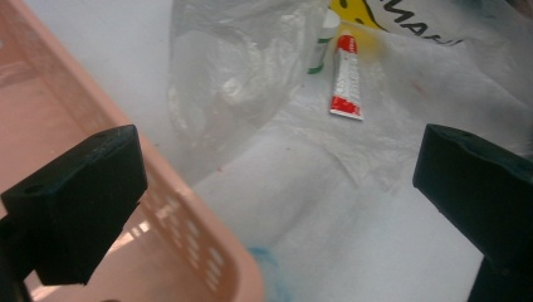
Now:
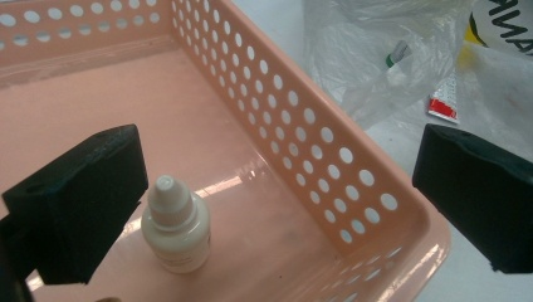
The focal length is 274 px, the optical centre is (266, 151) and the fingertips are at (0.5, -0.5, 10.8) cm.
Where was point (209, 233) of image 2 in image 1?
out of view
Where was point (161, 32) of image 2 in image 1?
[12, 58]
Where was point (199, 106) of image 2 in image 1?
[56, 144]
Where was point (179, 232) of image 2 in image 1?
out of view
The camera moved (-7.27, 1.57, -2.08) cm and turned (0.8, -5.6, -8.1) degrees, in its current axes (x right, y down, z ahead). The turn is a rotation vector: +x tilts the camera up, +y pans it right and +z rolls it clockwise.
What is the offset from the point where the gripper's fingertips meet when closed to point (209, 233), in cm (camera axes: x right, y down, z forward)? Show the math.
Same point in image 1: out of view, so can't triangulate
Estimated depth ≈ 13.2 cm
Right of the camera = (x − centre x) × depth / focal length = (209 − 266) × 13.2 / 274 = -2.7 cm
Down from the camera = (y − centre y) × depth / focal length = (233 − 151) × 13.2 / 274 = 4.0 cm
Offset = (right, down, depth) − fingertips = (-2.7, 4.0, 13.2) − (0.5, -0.5, 10.8) = (-3.2, 4.5, 2.4) cm
Between the fingers? no
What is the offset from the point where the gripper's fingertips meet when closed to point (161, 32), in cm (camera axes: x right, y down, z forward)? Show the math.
Same point in image 1: (12, 58)
Lens distortion: small
Without the rotation = (12, 58) rotated by (-0.8, 5.6, 8.1) degrees = (72, 39)
Disparity in x = 72 − 161 = -89 px
Pixels from centre = 72 − 266 = -194 px
Depth = (focal length × move right − pixels from centre × move ahead) / disparity = (274 × (-7.27) − (-194) × (-2.08)) / (-89) = (-1991.98 − 403.52) / (-89) = -2395.5 / (-89) = 26.9 cm
Right of the camera = (x − centre x) × depth / focal length = (161 − 266) × 26.9 / 274 = -10.3 cm
Down from the camera = (y − centre y) × depth / focal length = (32 − 151) × 26.9 / 274 = -11.7 cm
Offset = (right, down, depth) − fingertips = (-10.3, -11.7, 26.9) − (0.5, -0.5, 10.8) = (-10.8, -11.2, 16.1) cm
Between the fingers? no
